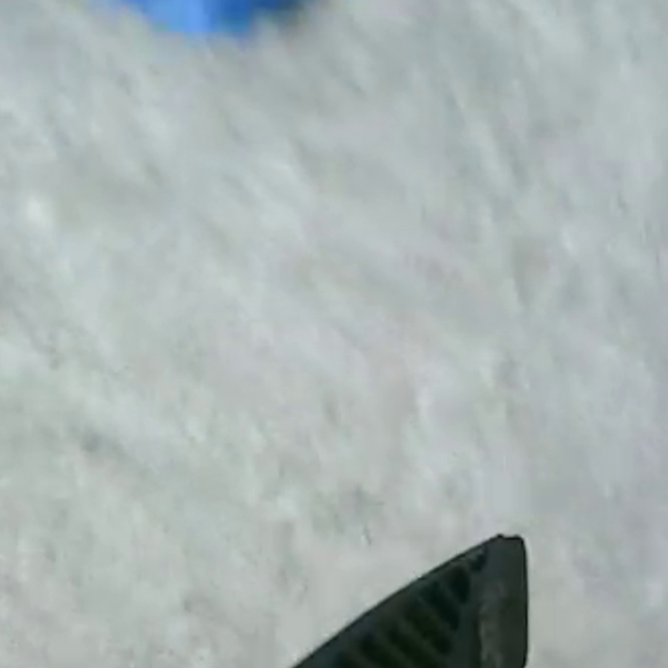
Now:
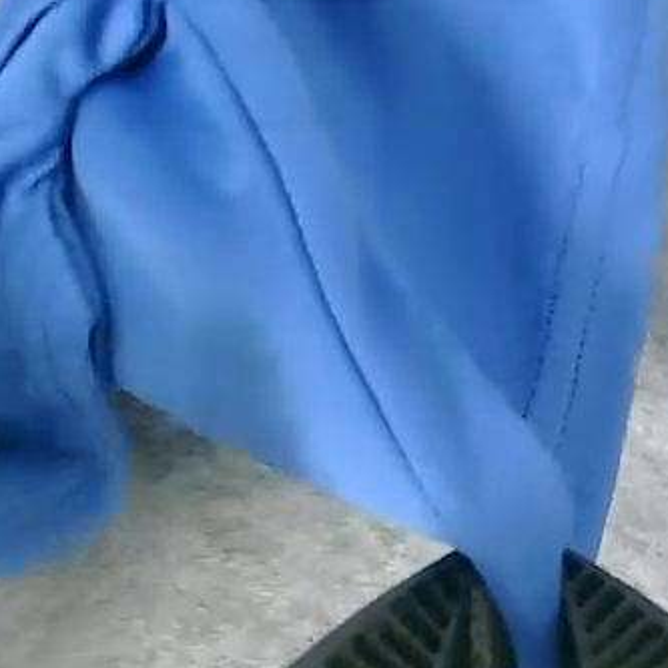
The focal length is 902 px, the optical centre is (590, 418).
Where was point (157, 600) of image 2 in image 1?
[244, 249]
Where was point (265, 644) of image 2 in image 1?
[375, 310]
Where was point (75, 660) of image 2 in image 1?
[155, 318]
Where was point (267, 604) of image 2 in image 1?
[375, 261]
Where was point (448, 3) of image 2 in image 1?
out of view
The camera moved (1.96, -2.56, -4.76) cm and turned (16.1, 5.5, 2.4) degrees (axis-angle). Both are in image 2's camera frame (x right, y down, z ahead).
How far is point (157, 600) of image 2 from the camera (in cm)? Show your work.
Match in image 1: (244, 249)
Lens distortion: small
With the camera's turn undone = (244, 249) rotated by (-16.1, -5.5, -2.4) degrees = (143, 520)
Parallax in y = 520 - 600 = -80 px
Pixels from centre = 520 - 418 = 102 px
Depth = (focal length × move down - pixels from centre × move ahead) / parallax = (902 × (-2.56) - 102 × (-4.76)) / (-80) = (-2309.12 - (-485.52)) / (-80) = -1823.6 / (-80) = 22.8 cm
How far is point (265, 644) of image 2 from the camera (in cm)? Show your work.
Match in image 1: (375, 310)
Lens distortion: small
With the camera's turn undone = (375, 310) rotated by (-16.1, -5.5, -2.4) degrees = (279, 577)
Parallax in y = 577 - 644 = -67 px
Pixels from centre = 577 - 418 = 159 px
Depth = (focal length × move down - pixels from centre × move ahead) / parallax = (902 × (-2.56) - 159 × (-4.76)) / (-67) = (-2309.12 - (-756.84)) / (-67) = -1552.28 / (-67) = 23.2 cm
